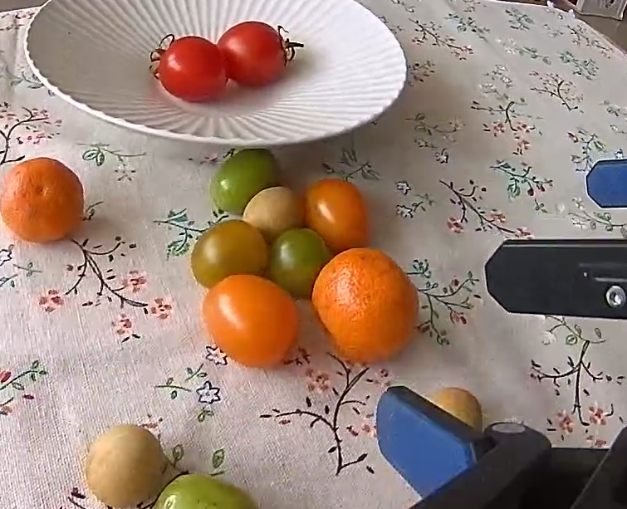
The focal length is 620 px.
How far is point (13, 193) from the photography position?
0.229 meters

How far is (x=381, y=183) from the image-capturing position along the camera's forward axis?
0.314 meters

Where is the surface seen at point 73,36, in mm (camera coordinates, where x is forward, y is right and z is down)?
(311, -130, -123)

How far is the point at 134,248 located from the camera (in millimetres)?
256

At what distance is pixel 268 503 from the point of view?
0.637ft

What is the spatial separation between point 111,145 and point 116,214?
0.141ft

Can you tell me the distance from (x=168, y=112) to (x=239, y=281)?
4.70 inches

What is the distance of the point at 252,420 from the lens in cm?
21.4

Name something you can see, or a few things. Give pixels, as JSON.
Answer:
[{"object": "tan fruit", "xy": [454, 406]}]

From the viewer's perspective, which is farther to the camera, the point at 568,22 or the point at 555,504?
the point at 568,22

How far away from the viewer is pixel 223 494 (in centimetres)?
17.0

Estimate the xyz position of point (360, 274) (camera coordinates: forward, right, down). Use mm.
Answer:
(223, 17, 7)

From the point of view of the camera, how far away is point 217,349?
231 millimetres

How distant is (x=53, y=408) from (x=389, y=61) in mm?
245

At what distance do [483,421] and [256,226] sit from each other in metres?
0.122

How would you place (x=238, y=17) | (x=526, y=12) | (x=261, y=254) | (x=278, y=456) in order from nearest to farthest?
(x=278, y=456) < (x=261, y=254) < (x=238, y=17) < (x=526, y=12)

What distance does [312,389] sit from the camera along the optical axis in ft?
0.750

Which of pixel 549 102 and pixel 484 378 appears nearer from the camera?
pixel 484 378
